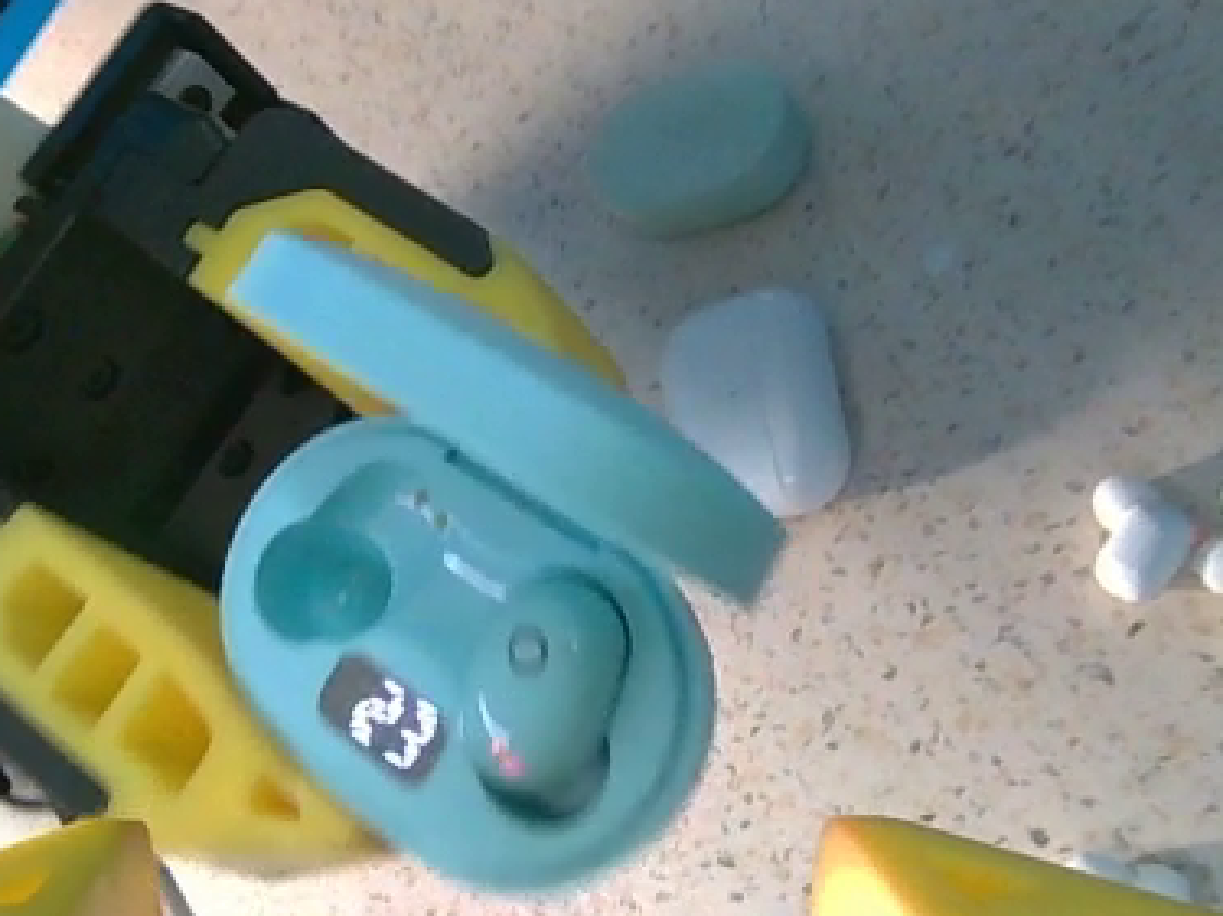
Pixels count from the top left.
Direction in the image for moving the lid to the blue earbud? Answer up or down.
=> down
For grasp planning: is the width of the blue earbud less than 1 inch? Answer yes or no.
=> yes
